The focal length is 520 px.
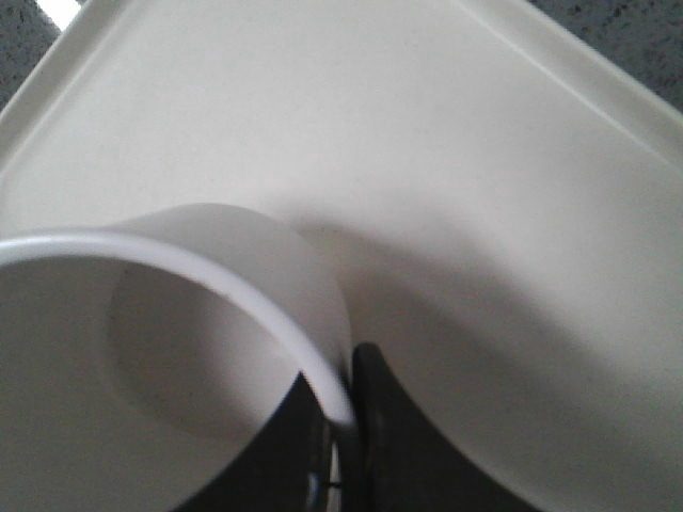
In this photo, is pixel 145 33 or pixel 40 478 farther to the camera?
pixel 145 33

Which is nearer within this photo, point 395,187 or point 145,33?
point 395,187

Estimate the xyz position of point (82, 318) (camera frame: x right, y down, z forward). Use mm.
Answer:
(-73, 21, 151)

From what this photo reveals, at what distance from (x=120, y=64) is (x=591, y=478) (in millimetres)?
236

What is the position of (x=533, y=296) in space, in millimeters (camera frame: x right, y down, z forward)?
(61, 16, 164)

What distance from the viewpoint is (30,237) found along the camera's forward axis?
8.4 cm

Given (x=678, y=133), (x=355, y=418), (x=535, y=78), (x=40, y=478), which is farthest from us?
(x=535, y=78)

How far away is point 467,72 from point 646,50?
0.173ft

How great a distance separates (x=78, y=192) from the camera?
0.232 meters

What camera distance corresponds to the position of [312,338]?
0.283ft

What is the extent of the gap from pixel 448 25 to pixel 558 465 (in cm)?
14.6

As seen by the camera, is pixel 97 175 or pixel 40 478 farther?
pixel 97 175

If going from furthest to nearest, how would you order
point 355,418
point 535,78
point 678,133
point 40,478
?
point 535,78, point 678,133, point 40,478, point 355,418

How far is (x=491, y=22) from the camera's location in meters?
0.176

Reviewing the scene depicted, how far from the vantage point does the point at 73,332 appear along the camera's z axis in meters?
0.148

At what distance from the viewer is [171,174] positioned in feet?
0.709

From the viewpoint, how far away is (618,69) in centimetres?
15.3

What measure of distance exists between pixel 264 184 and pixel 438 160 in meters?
0.066

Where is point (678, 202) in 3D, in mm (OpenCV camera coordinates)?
(98, -12, 153)

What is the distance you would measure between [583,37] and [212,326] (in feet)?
0.490

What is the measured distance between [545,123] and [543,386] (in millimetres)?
82

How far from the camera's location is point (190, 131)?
0.705ft

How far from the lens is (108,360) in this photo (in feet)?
0.527
